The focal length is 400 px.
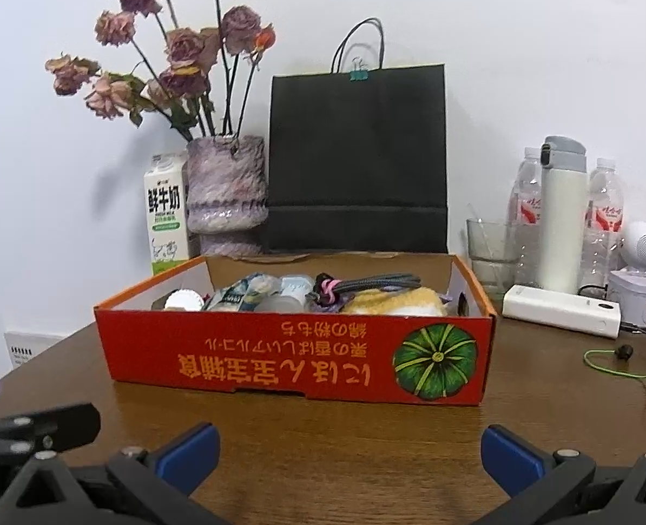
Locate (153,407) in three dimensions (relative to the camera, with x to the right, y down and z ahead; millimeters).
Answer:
(-136, 109, 283)

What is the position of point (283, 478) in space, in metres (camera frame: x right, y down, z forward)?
(-0.024, 0.121, 0.204)

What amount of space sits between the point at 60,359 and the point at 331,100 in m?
0.482

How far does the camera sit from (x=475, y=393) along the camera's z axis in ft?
0.860

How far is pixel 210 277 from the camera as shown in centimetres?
52.8

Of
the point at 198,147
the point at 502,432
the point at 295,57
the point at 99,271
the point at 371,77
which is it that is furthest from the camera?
the point at 99,271

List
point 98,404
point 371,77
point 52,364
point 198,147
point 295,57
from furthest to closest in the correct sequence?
point 295,57 → point 198,147 → point 371,77 → point 52,364 → point 98,404

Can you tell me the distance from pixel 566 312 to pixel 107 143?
0.879 metres

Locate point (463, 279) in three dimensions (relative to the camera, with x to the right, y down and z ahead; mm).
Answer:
(141, 14, 388)

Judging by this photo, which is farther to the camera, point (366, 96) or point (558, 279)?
point (366, 96)

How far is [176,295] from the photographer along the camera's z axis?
371 millimetres

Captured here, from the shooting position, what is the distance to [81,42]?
72.4cm

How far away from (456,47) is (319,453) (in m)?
0.625

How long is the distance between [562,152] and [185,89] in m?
0.499

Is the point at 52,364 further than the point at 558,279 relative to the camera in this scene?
No

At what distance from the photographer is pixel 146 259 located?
0.781m

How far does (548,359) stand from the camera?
0.331 m

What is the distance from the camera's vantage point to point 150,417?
0.886 feet

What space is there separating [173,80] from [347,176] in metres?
0.277

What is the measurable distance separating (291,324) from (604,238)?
529mm

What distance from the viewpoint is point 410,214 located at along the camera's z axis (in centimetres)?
53.1

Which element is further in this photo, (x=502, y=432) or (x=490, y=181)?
(x=490, y=181)

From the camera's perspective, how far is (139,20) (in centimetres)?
68.0
